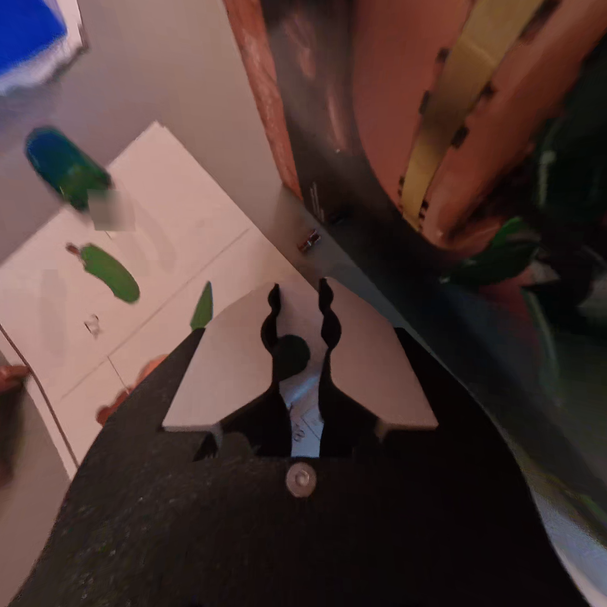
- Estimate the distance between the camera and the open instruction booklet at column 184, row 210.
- 16.2 centimetres from the camera.
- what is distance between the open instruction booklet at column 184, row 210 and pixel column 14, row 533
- Roughly 21.7 centimetres.
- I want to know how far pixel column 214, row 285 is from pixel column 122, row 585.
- About 12.9 centimetres.
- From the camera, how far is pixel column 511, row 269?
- Roughly 4.9 centimetres.
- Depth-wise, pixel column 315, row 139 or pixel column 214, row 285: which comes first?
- Closer: pixel column 315, row 139
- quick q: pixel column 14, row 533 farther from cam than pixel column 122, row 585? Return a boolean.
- true
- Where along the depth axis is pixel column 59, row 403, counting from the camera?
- 15.5 centimetres or so.
